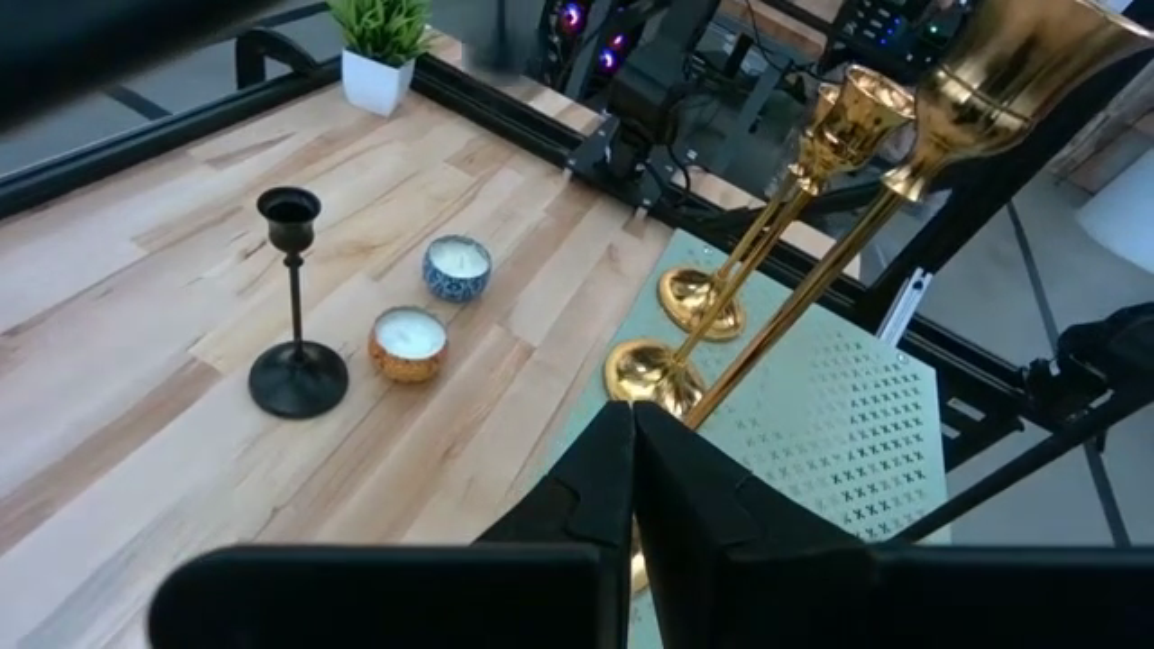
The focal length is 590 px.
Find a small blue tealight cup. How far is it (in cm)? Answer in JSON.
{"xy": [458, 262], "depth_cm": 56.0}
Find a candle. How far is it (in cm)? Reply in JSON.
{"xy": [406, 336], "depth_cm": 48.6}
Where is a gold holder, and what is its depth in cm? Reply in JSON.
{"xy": [1035, 44], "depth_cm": 10.6}
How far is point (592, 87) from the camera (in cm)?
235.6
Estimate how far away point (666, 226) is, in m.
0.80
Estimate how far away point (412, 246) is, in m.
0.61
